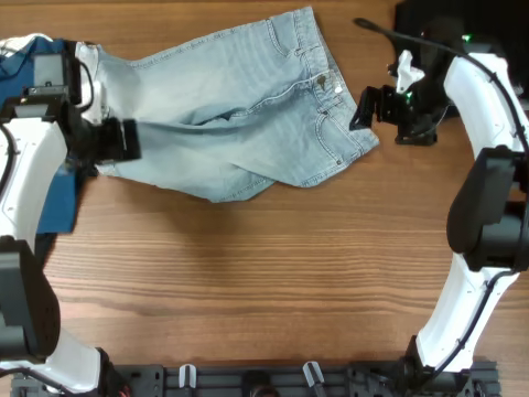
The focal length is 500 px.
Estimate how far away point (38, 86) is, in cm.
64.4
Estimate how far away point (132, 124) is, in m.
0.783
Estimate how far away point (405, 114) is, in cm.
79.6
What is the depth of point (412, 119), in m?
0.794
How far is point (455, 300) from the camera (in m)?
0.603
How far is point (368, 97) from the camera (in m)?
0.832
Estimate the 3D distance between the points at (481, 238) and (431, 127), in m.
0.346
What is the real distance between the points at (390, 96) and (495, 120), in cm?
28.3
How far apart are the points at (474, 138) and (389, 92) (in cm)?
26.2
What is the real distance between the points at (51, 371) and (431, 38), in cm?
68.7
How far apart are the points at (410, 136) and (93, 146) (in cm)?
50.5
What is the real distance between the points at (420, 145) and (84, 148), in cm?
54.9
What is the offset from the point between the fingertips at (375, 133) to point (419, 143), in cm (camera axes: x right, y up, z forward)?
6.1, -2.4, -5.2
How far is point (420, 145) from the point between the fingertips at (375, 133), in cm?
8.7
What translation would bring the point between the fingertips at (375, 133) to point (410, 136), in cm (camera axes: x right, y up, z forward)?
3.6, -1.4, -8.3
